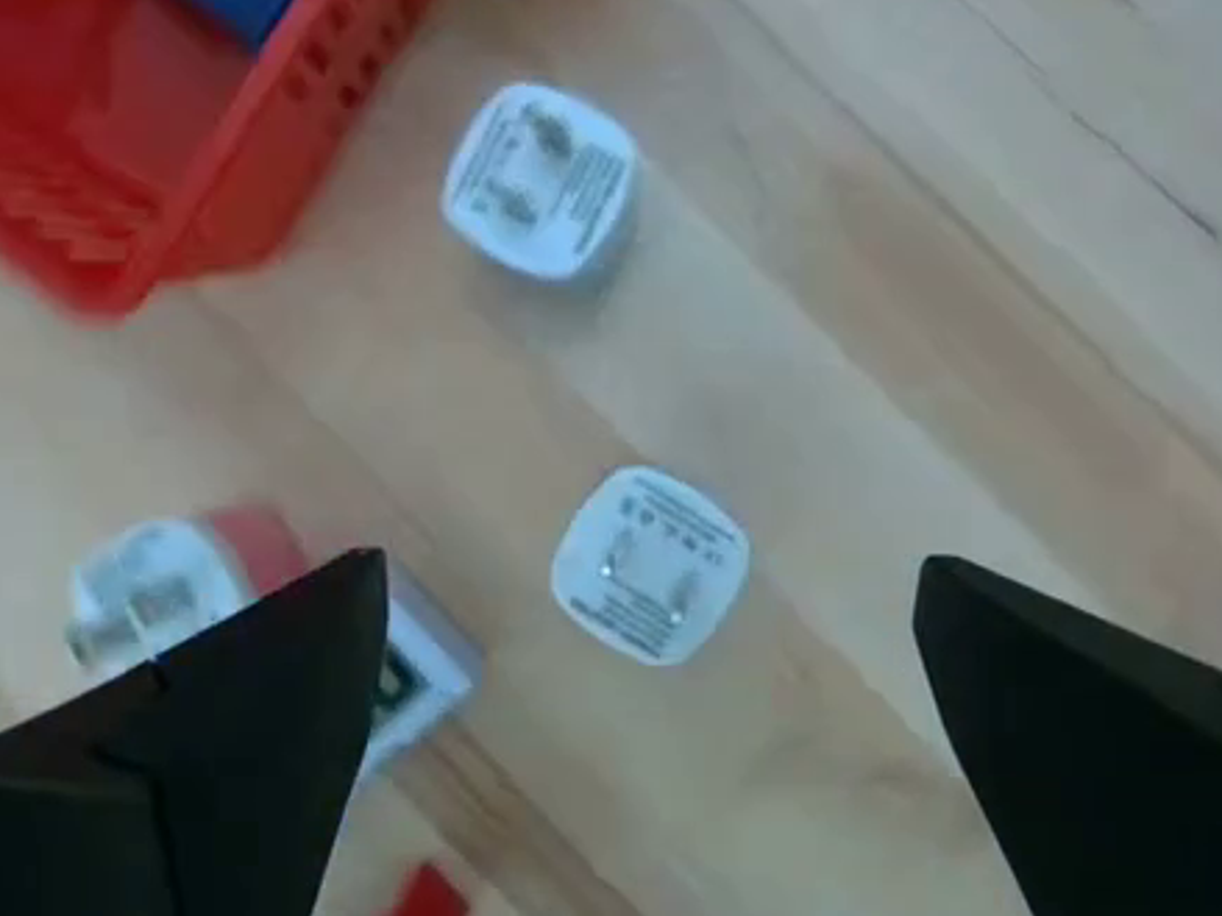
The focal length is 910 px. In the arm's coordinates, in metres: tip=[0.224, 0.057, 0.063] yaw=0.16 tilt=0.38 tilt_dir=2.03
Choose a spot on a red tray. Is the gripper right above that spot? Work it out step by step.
Red tray: at (45, 82)
Going straight down, the gripper lands at: (663, 550)
Offset right in the image ≈ -0.134 m
Offset up in the image ≈ 0.096 m
Image right, in the arm's axes = (cos(yaw), sin(yaw)) = (cos(0.16), sin(0.16)) = (0.987, 0.159)
Image up, in the arm's axes = (-sin(yaw), cos(yaw)) = (-0.159, 0.987)
Move = offset right * image right + offset up * image up = -0.134 * (0.987, 0.159) + 0.096 * (-0.159, 0.987) = (-0.148, 0.073) m
Goal = tip + move = (0.224, 0.057) + (-0.148, 0.073) = (0.076, 0.130) m
Length of the move = sqrt((-0.148)^2 + 0.073^2) = 0.165 m
Lined up (within 0.02 m)? 0.165 >= 0.02, so no
